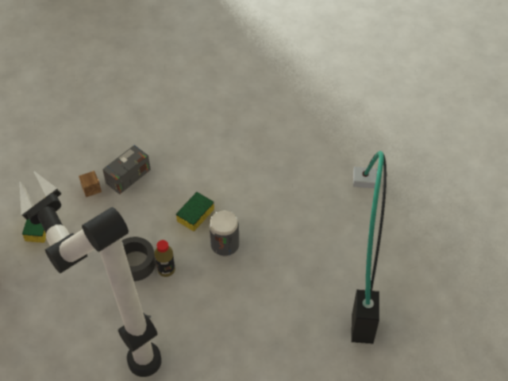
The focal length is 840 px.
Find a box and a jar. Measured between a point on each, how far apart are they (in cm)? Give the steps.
Box: pixel (126, 169), depth ≈ 233.8 cm
Jar: pixel (224, 232), depth ≈ 215.8 cm
Offset across the image ≈ 32.6 cm
Depth offset = 233.8 - 215.8 = 18.0 cm
Straight-line distance = √(offset across the image² + depth offset²) = √(32.6² + 18.0²) = 37.2 cm
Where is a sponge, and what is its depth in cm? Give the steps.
Position in the image: (195, 211)
Opposite edges: (183, 224), (207, 197)
Apparent span = √((207 - 183)² + (224 - 197)²) = 36 px
Real span ≈ 10.2 cm
Depth = focal length × real span / apparent span = 840 × 10.2 / 36 = 238.0 cm
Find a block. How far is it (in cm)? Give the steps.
Position in the image: (90, 183)
Opposite edges: (86, 173), (93, 194)
Apparent span = √((93 - 86)² + (194 - 173)²) = 22 px
Real span ≈ 6.2 cm
Depth = focal length × real span / apparent span = 840 × 6.2 / 22 = 236.7 cm
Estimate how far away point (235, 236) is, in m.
2.191
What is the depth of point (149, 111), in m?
2.560
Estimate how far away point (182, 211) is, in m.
2.290
